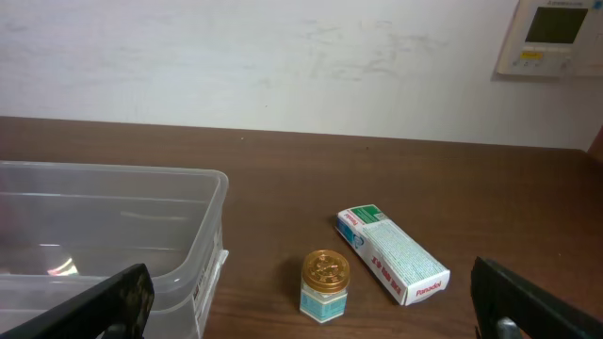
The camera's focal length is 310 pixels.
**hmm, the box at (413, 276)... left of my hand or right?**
Right, that's it.

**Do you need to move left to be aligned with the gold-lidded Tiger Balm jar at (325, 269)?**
No.

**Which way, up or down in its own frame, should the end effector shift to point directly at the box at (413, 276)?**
To aim directly at the box at (413, 276), the end effector must shift, in its own frame, down.

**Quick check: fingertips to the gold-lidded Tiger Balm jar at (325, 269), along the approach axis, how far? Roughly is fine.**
0.12m forward.

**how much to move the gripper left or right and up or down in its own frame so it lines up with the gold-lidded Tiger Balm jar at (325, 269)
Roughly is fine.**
It's 0.02m right and 0.11m down in the gripper's frame.

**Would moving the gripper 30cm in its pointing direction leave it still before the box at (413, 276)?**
No.

